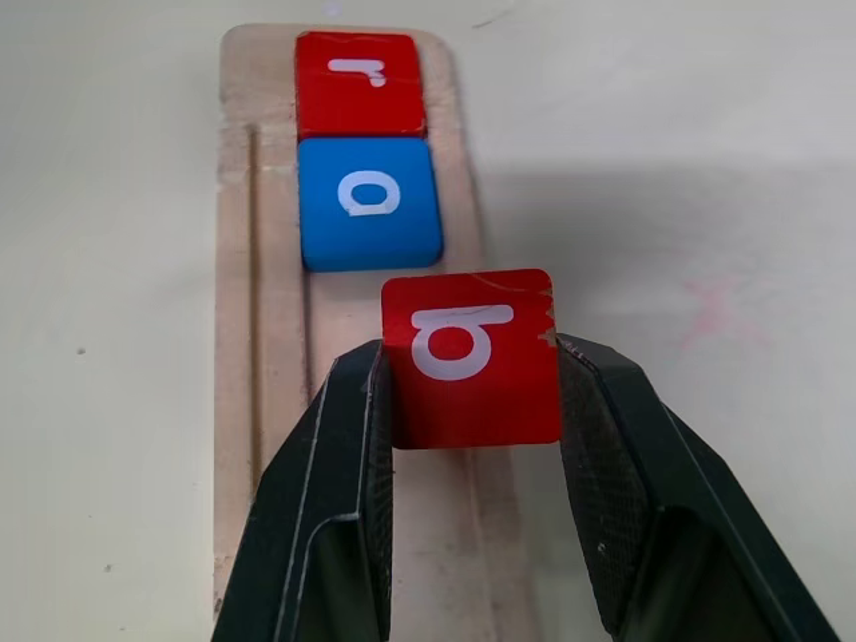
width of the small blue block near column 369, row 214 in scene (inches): 1.4
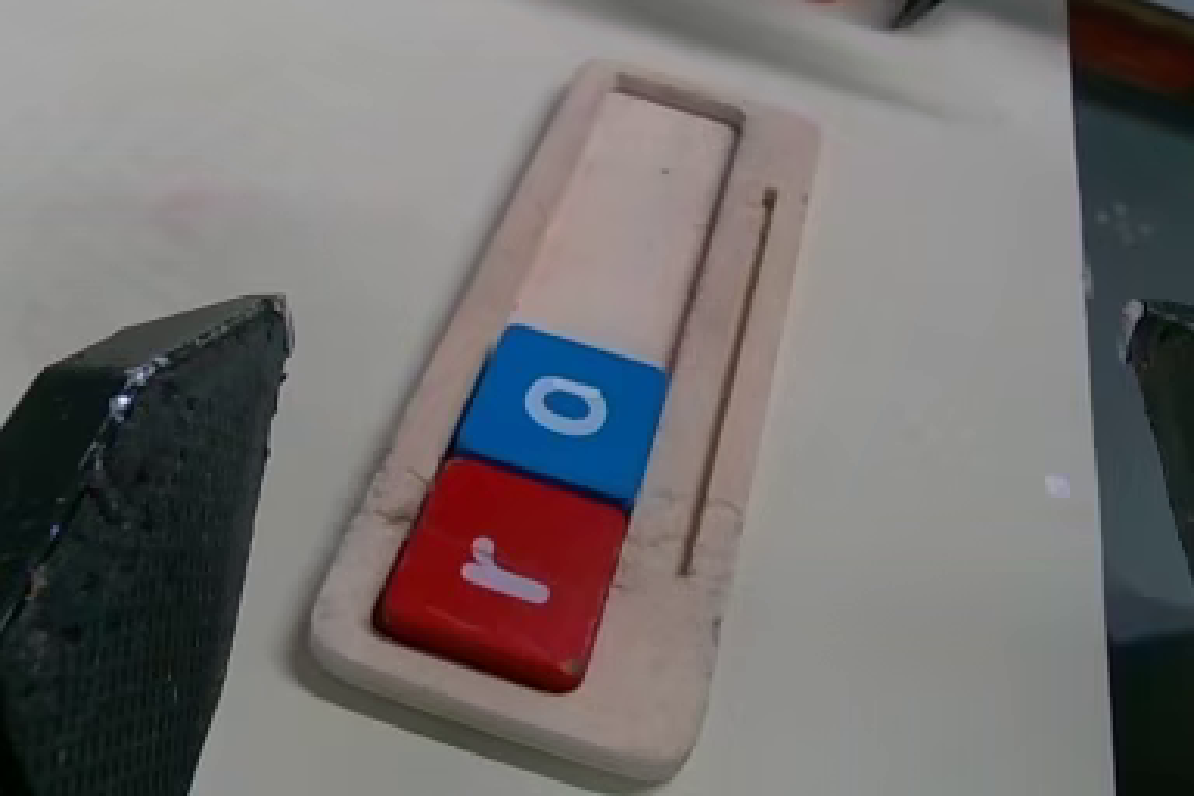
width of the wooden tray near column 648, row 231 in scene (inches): 2.4
